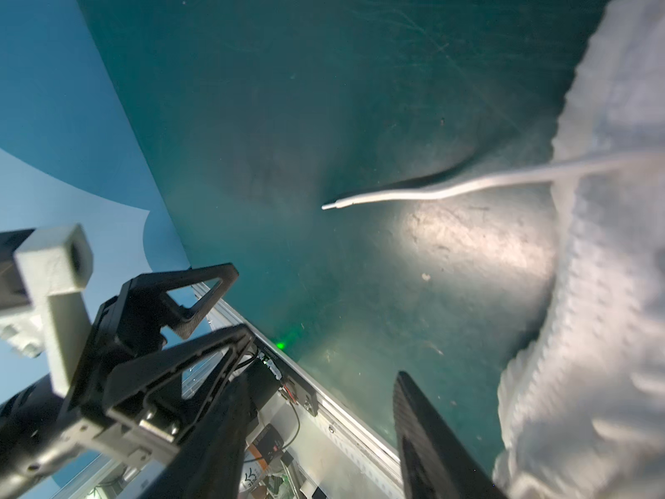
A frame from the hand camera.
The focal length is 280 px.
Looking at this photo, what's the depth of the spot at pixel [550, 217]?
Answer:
approximately 126 millimeters
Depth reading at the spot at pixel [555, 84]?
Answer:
approximately 103 millimeters
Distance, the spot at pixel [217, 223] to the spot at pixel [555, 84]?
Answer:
approximately 368 millimeters
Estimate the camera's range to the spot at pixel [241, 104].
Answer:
approximately 220 millimeters
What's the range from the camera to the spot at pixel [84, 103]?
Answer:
approximately 400 millimeters
